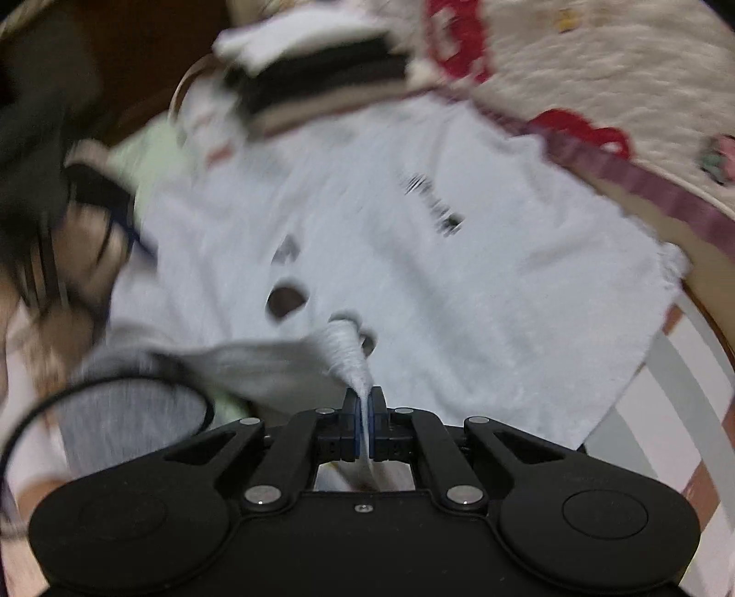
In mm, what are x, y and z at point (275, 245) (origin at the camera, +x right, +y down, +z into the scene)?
(-103, -87, 397)

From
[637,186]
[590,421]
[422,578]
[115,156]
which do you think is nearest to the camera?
[422,578]

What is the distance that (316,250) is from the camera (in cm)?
38.4

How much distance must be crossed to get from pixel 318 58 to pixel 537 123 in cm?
39.4

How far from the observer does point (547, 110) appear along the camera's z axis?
42.1 cm

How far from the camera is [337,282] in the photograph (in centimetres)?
35.4

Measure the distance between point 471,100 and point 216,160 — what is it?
51.1 cm

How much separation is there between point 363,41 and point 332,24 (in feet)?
0.22

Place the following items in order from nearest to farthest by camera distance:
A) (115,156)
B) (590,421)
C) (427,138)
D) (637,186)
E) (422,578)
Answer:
1. (422,578)
2. (590,421)
3. (637,186)
4. (427,138)
5. (115,156)

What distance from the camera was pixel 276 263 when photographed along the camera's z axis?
381 millimetres

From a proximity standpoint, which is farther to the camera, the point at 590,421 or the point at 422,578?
the point at 590,421

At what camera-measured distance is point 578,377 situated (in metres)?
0.27

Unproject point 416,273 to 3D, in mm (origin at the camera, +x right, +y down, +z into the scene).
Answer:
(56, -45, 347)

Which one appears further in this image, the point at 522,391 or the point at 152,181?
the point at 152,181

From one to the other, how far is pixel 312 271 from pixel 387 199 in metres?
0.14

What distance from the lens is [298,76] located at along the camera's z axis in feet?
1.57

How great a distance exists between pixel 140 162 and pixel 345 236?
0.56 meters

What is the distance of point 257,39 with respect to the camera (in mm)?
459

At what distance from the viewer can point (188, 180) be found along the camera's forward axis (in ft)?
1.60

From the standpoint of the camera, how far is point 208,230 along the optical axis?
1.402 ft

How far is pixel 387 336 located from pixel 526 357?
13.1cm

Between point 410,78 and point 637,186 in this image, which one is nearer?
point 637,186

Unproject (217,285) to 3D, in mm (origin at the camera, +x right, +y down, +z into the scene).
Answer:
(-167, -37, 371)
